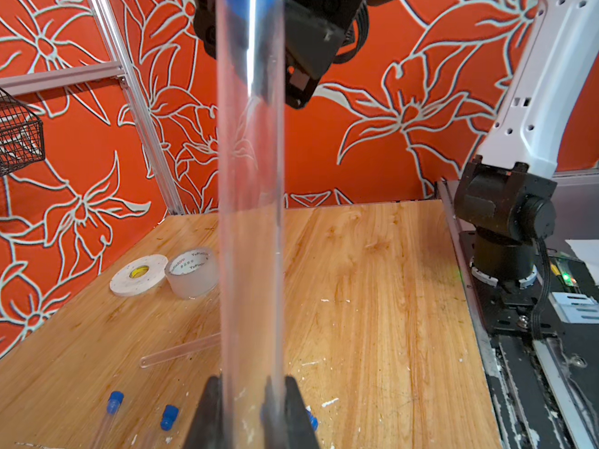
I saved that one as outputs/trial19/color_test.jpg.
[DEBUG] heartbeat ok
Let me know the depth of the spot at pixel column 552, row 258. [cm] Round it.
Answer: 46
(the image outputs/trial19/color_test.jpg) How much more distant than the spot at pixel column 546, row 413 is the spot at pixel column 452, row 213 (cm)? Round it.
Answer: 30
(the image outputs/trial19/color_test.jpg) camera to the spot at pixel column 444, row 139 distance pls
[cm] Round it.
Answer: 68
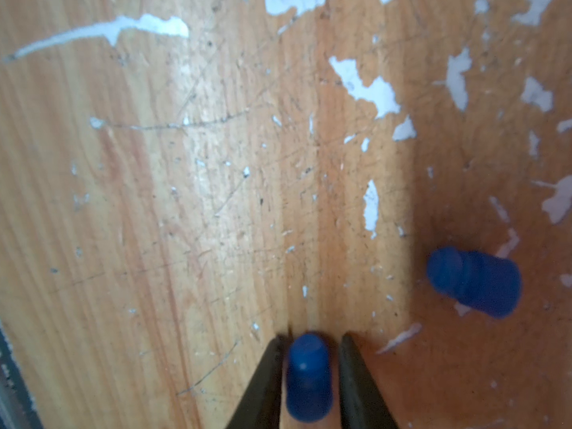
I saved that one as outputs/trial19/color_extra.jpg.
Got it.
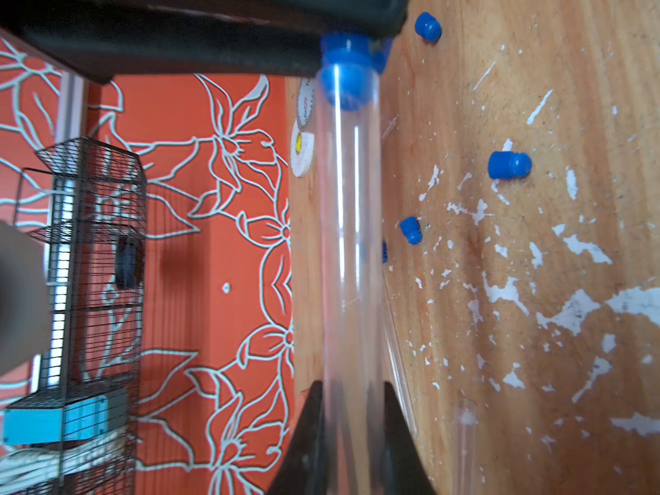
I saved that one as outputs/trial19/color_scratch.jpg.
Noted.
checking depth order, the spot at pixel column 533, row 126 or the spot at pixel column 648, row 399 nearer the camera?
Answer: spot at pixel column 648, row 399
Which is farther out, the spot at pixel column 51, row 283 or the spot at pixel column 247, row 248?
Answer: spot at pixel column 247, row 248
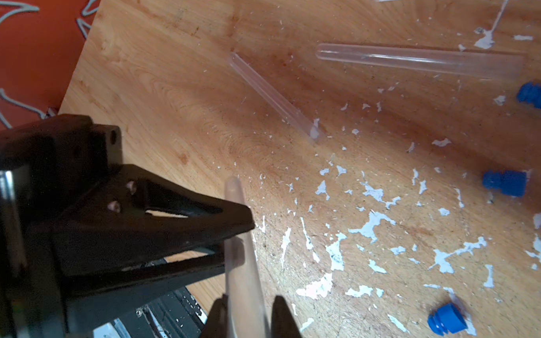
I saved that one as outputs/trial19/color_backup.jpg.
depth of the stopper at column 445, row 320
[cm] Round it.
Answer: 20
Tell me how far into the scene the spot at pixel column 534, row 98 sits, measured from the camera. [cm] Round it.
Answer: 19
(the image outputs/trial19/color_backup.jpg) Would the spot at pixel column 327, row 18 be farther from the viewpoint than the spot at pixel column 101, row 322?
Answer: Yes
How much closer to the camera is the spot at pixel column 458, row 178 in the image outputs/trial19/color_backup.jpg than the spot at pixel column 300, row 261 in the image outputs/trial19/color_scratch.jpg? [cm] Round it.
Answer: 37
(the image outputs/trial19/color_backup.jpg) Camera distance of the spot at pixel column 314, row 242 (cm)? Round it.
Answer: 26
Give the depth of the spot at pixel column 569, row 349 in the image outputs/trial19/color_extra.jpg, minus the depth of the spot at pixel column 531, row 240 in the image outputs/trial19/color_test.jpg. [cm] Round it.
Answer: -28
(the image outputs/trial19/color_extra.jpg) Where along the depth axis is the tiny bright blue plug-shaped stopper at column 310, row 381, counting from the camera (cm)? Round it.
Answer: 9
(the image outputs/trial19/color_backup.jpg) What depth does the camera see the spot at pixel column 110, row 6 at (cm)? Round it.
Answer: 45
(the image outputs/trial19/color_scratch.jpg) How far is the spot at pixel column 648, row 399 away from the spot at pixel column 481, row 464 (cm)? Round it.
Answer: 12
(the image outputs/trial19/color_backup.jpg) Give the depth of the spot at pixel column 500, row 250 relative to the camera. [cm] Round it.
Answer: 20
